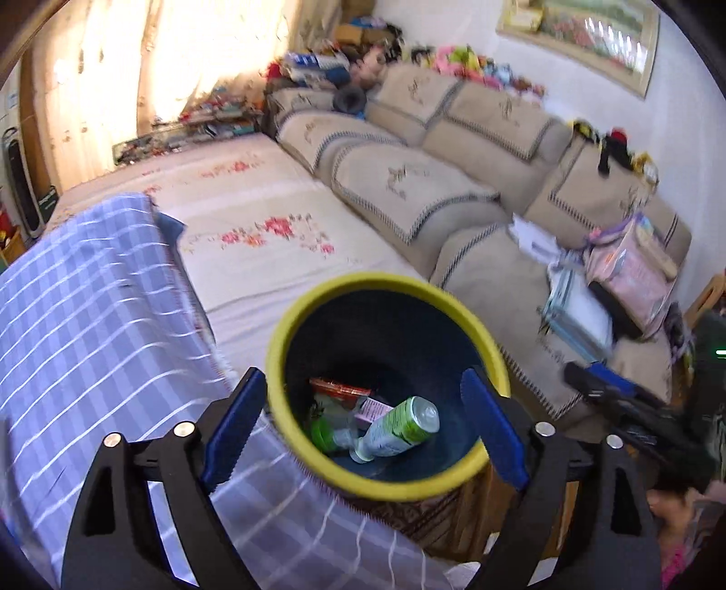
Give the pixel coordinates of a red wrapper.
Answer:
[340,388]

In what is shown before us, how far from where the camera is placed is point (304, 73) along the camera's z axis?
152.9 cm

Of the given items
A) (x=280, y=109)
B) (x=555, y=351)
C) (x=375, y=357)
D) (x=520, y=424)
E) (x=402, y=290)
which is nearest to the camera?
(x=520, y=424)

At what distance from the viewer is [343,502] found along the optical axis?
0.559 feet

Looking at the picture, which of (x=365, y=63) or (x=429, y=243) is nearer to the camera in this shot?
(x=429, y=243)

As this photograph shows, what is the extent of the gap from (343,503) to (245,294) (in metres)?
0.784

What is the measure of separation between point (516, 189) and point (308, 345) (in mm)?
1251

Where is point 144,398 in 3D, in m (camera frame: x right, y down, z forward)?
(-0.138, 0.064, 0.130)

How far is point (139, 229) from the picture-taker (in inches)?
8.91

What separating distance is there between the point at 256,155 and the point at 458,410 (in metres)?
1.860

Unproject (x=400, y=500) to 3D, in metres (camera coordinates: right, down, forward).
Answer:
(0.030, 0.148, 0.165)

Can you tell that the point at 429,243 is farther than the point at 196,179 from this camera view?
No

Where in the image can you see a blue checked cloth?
(91, 341)

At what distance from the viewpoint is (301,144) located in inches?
56.31

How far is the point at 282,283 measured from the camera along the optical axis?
906 millimetres

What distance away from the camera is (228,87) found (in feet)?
5.620

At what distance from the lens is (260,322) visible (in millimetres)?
790

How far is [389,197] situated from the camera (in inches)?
40.33

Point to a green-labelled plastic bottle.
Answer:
[399,429]

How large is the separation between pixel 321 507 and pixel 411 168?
3.814 feet
